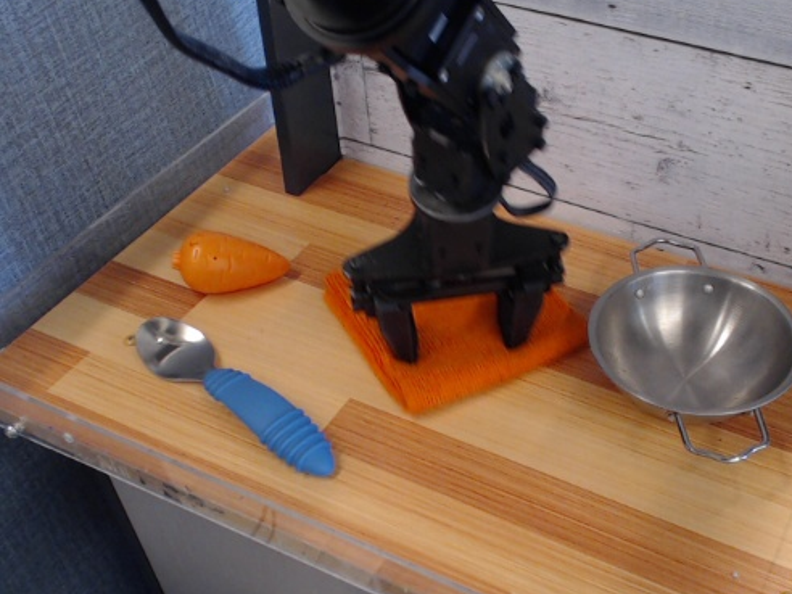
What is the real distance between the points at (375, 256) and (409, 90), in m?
0.086
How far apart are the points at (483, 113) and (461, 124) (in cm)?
2.6
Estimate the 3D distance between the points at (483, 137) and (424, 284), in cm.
10.7
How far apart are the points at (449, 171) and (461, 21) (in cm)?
8.2
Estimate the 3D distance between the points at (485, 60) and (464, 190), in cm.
6.6
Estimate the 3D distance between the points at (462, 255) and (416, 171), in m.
0.046
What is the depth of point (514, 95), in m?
0.358
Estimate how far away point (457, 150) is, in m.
0.371
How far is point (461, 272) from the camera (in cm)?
43.3
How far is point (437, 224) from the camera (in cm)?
40.7
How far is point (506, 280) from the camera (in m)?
0.458
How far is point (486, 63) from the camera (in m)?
0.332
